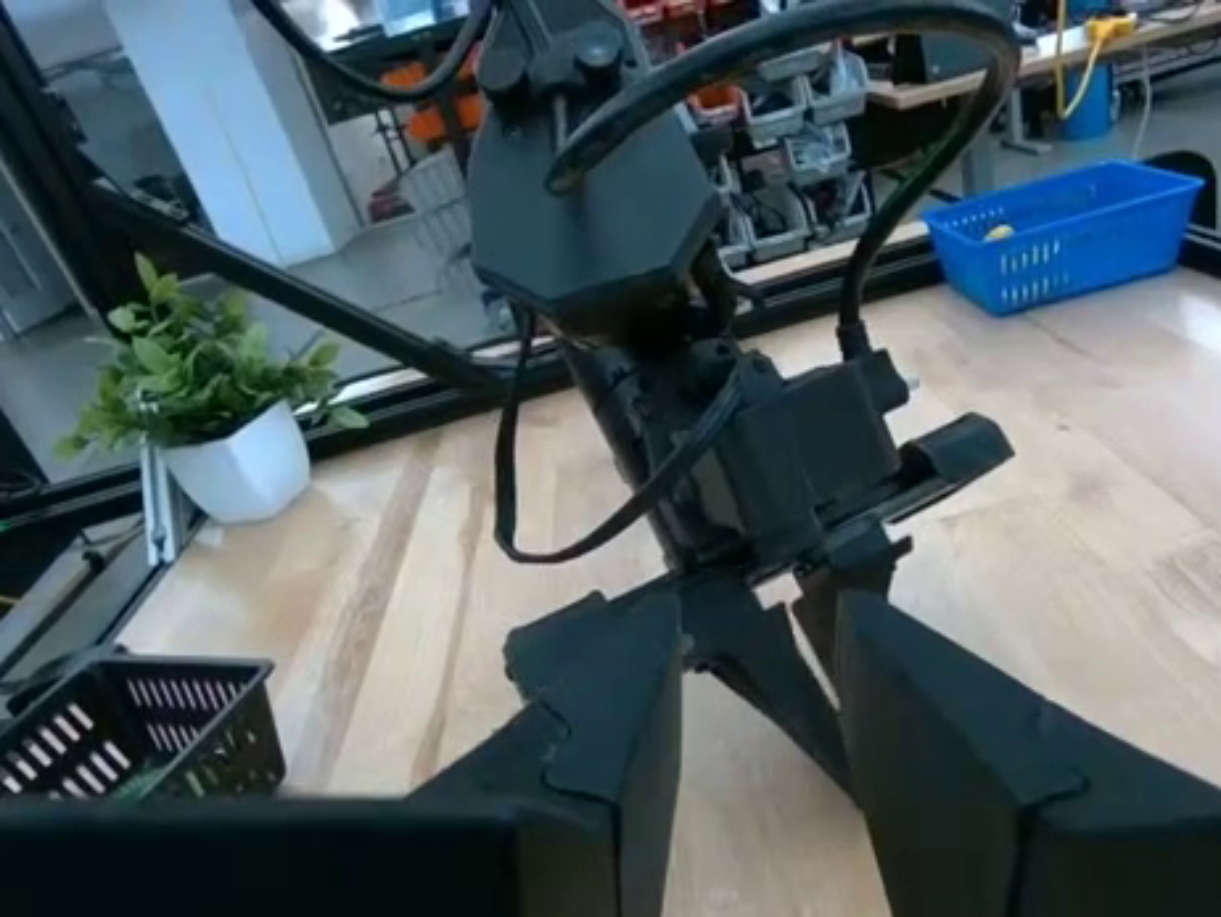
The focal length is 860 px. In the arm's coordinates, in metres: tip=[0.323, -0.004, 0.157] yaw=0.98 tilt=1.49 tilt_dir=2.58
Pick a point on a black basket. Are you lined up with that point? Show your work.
Black basket: at (151, 728)
Spot straight below the gripper: below the image
Error right in the image ≈ -0.289 m
Error up in the image ≈ 0.203 m
Image right, in the arm's axes = (cos(yaw), sin(yaw)) = (cos(0.98), sin(0.98)) = (0.557, 0.830)
Image up, in the arm's axes = (-sin(yaw), cos(yaw)) = (-0.830, 0.557)
Move = error right * image right + error up * image up = -0.289 * (0.557, 0.830) + 0.203 * (-0.830, 0.557) = (-0.329, -0.127) m
New position = tip + move = (0.323, -0.004) + (-0.329, -0.127) = (-0.006, -0.131) m
Distance to move = sqrt((-0.329)^2 + (-0.127)^2) = 0.353 m
Lined up (within 0.02 m)? 0.353 >= 0.02, so no
